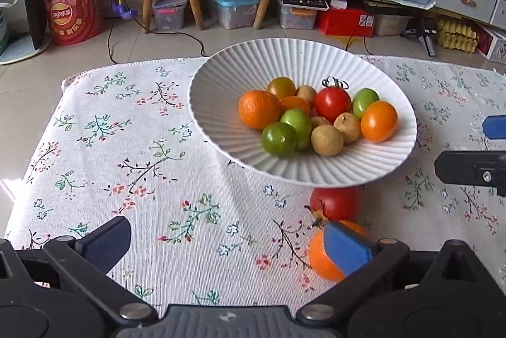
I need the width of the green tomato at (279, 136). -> 26 mm
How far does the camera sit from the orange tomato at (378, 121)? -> 225 mm
